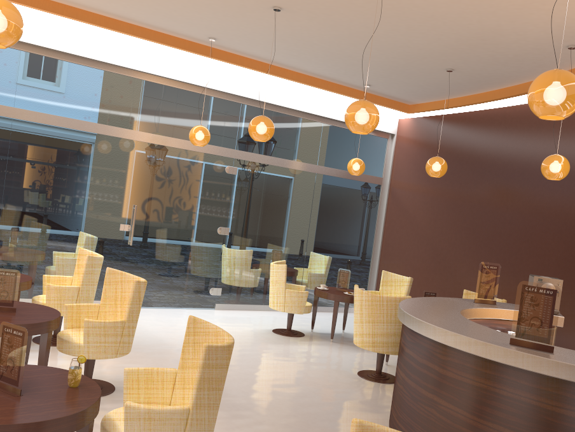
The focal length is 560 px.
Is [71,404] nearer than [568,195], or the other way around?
[71,404]

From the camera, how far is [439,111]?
10.1 meters

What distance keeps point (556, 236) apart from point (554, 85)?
490cm

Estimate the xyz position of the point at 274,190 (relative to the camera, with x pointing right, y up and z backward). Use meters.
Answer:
(-0.22, 0.44, -9.68)

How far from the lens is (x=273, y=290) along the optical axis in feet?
26.2

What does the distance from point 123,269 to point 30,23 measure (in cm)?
359

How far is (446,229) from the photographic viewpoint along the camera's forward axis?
952cm

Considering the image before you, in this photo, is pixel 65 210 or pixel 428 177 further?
pixel 428 177

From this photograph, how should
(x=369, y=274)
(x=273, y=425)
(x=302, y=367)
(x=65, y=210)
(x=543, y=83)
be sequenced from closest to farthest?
(x=543, y=83)
(x=273, y=425)
(x=302, y=367)
(x=65, y=210)
(x=369, y=274)

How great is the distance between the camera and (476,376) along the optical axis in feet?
11.9

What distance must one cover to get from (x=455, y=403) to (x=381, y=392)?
7.38ft

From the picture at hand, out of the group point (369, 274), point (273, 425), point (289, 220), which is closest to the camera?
point (273, 425)

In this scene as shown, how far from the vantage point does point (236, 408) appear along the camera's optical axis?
4903 millimetres

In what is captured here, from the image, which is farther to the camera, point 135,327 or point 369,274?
point 369,274

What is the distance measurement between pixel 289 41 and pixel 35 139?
12.1ft

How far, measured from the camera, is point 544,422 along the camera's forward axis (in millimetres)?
3319

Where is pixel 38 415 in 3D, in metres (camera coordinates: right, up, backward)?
(-1.14, -0.91, -2.59)

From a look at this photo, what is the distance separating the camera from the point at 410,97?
32.3ft

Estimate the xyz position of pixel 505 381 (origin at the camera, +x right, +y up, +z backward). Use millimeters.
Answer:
(1356, -1025, -3476)

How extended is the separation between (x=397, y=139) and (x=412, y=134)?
1.35 ft

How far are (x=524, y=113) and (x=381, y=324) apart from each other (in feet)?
14.1

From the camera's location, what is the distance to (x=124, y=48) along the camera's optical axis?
812 cm

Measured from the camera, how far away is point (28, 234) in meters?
7.73
